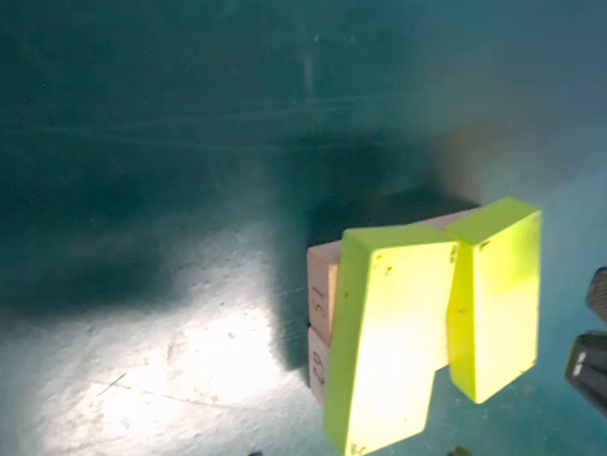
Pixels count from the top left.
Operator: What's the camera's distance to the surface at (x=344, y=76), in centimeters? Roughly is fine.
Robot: It's roughly 12 centimeters from the lens.
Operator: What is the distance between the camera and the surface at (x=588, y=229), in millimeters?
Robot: Its depth is about 195 millimeters.
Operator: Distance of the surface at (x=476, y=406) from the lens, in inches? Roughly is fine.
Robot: 8 inches from the camera.
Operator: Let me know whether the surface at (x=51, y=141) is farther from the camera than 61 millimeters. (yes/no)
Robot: Yes
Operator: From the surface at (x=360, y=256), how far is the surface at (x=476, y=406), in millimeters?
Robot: ~129 millimeters
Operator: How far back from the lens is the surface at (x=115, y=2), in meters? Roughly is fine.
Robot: Close to 0.09 meters.
